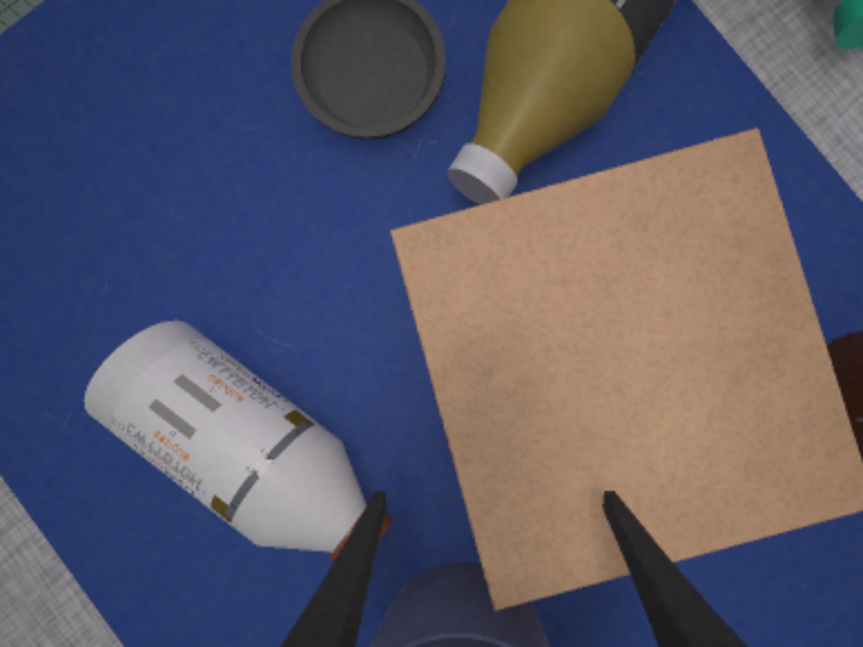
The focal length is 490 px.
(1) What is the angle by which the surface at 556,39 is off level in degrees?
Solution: 24°
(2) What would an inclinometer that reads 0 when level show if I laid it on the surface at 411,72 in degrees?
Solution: 0°
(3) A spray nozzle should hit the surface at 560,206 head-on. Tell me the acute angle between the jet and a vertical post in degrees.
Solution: 0°
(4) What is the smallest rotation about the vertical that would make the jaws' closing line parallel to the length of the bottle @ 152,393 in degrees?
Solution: 37°
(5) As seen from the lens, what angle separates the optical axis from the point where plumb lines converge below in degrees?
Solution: 8°
